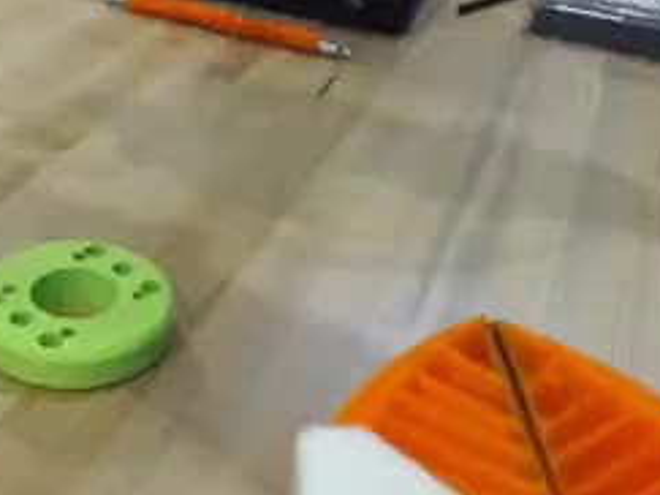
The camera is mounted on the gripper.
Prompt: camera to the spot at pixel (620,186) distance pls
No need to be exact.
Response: 63cm.

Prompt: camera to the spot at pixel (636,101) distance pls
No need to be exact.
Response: 74cm.

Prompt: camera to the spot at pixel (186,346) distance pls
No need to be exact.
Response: 44cm.

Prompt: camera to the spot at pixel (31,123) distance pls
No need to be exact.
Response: 59cm.

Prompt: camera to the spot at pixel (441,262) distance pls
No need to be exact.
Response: 53cm.

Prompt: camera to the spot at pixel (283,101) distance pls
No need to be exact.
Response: 66cm.

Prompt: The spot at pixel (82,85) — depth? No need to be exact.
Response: 65cm.

